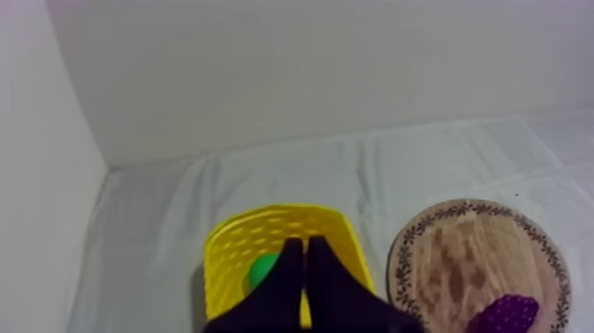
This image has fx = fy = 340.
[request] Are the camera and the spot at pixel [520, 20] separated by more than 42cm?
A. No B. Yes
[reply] B. Yes
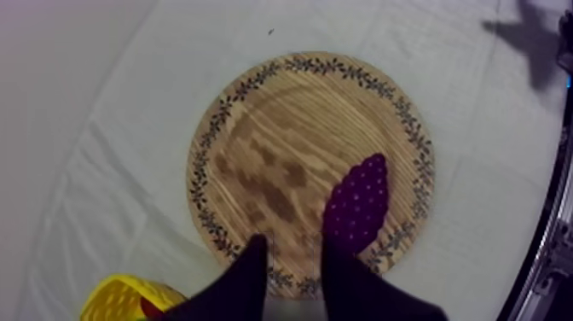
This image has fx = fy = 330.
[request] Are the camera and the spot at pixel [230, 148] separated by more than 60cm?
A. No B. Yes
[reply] A. No
